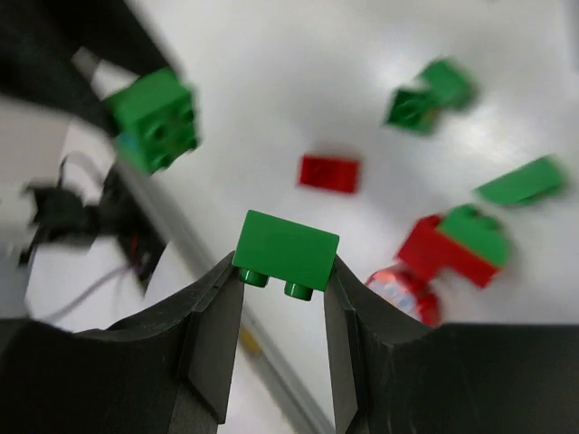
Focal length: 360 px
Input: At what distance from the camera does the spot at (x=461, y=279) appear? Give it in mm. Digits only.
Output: 276
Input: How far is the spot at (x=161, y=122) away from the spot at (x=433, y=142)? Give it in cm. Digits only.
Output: 22.0
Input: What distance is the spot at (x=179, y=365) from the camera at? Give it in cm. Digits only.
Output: 6.7
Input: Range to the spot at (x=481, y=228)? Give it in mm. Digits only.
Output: 237
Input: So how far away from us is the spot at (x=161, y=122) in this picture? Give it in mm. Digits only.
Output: 140
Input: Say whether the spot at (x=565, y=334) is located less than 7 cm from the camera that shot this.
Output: yes
